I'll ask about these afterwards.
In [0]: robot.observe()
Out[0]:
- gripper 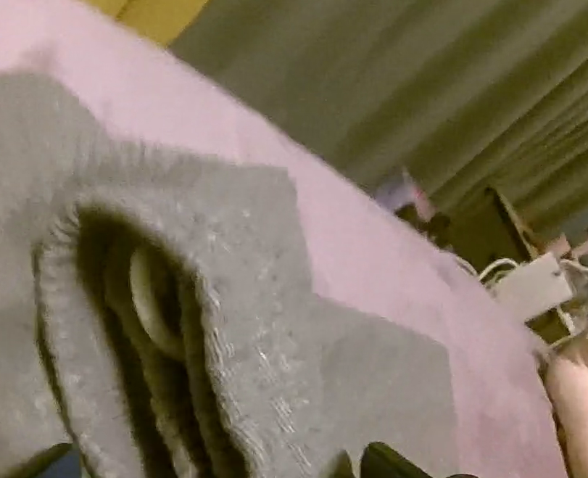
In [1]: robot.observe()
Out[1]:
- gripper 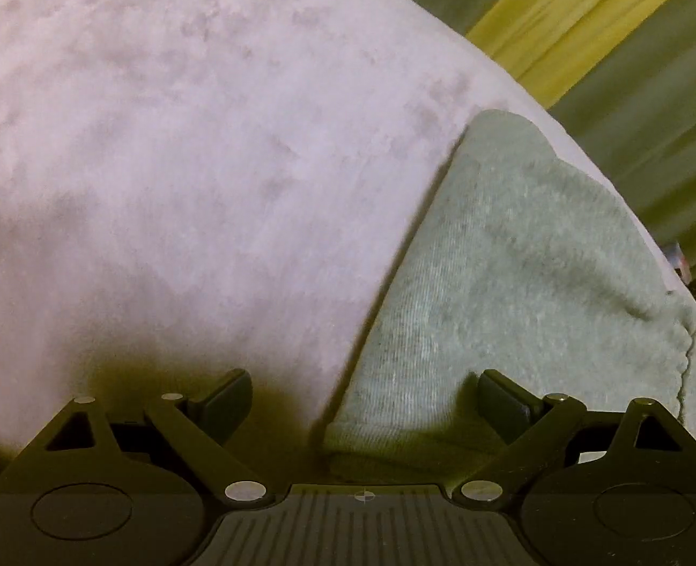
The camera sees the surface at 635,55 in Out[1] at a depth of 0.85 metres.
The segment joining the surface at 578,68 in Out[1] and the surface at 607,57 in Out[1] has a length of 0.11 metres.
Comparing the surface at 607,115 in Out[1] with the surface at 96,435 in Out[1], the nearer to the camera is the surface at 96,435 in Out[1].
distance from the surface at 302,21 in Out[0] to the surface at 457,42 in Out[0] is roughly 0.42 metres
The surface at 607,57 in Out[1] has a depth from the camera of 0.92 metres.
